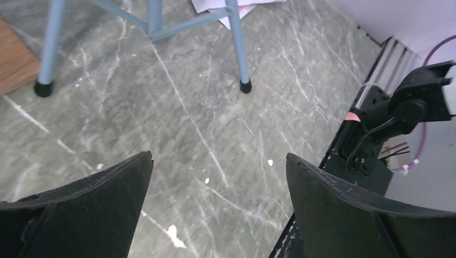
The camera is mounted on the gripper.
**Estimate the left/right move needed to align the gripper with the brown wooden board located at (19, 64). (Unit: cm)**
26.7 centimetres left.

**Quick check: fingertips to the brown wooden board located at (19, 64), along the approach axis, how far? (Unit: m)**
0.173 metres.

